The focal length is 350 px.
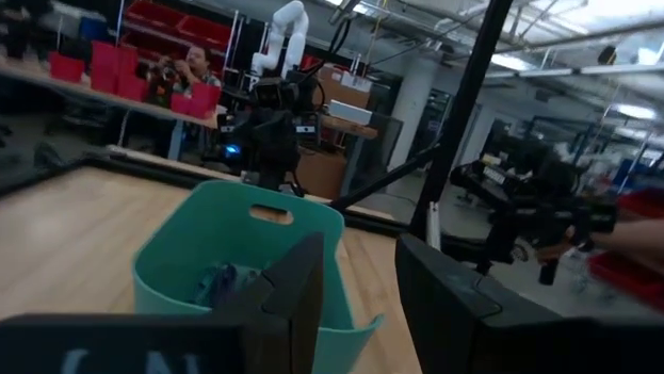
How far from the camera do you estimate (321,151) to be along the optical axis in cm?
242.4

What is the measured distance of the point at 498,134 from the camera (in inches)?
192.50

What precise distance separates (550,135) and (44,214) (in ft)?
18.090

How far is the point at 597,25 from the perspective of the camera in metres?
4.092

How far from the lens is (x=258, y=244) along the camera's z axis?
47.0 centimetres

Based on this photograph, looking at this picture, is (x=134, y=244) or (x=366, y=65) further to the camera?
(x=366, y=65)

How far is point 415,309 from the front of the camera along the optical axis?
0.089m

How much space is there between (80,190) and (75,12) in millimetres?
4290

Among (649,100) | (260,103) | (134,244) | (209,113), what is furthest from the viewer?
(649,100)

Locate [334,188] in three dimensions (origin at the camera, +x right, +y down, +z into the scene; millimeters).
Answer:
(16, 8, 2437)

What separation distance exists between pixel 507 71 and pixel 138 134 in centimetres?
463.9

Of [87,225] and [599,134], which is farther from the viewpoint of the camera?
[599,134]

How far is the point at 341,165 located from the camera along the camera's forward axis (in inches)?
95.15

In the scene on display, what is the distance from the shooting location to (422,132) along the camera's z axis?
15.785 ft

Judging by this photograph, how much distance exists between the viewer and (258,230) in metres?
0.468

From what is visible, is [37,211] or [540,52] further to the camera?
[540,52]

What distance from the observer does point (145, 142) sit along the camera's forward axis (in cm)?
250.9

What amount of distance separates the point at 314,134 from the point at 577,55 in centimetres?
537.1

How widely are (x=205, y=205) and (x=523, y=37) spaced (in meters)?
5.473

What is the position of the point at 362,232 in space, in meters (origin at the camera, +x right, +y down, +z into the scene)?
(0.071, 0.105, 0.787)

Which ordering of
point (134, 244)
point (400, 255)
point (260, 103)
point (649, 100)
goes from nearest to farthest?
point (400, 255) → point (134, 244) → point (260, 103) → point (649, 100)

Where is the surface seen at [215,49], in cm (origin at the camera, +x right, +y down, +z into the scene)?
(-141.5, -167.7, 421.6)

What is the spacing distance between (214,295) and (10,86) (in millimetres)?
4129
